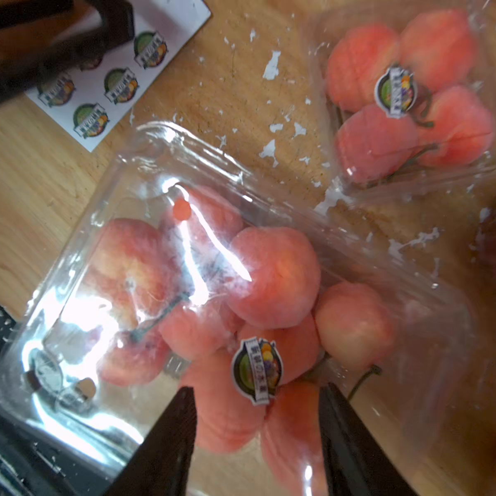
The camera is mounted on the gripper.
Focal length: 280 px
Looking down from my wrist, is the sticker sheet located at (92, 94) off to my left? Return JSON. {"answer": true}
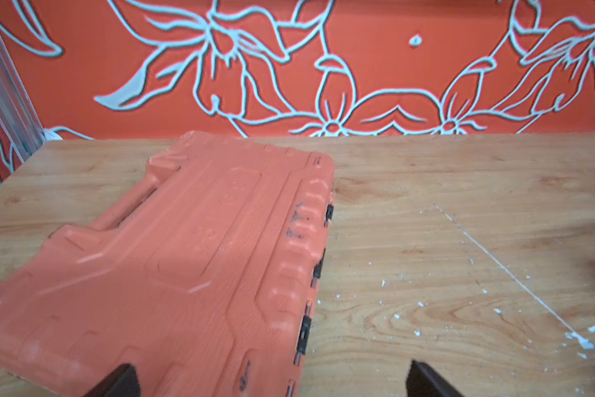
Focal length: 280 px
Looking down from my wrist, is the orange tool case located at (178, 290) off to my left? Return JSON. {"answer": true}
